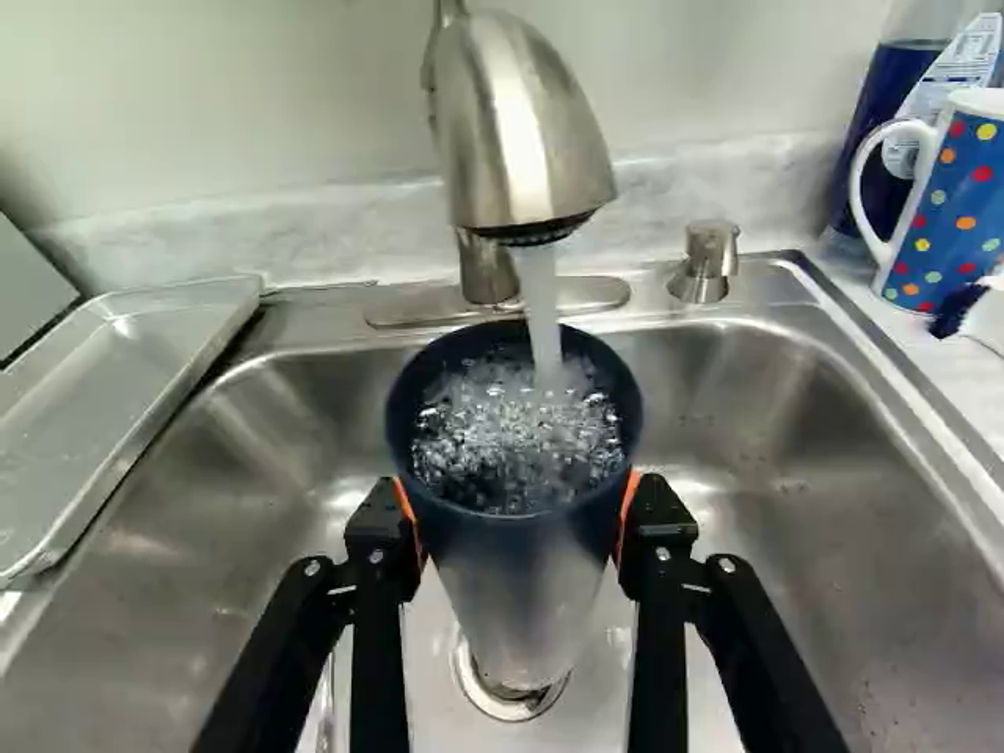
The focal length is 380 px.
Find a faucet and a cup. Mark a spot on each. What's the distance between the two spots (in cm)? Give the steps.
Faucet: pixel (524, 157), depth: about 9.9 cm
Cup: pixel (946, 242), depth: about 26.4 cm
Gap in the image plane: about 31.4 cm
Depth gap = 26.4 - 9.9 = 16.5 cm
Total distance = sqrt(gap in the image plane^2 + depth gap^2) = sqrt(31.4^2 + 16.5^2) = 35.5 cm
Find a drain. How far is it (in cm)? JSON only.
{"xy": [507, 705], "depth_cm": 32.2}
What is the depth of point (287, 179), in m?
0.391
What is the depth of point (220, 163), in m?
0.380
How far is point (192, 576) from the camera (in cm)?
30.5
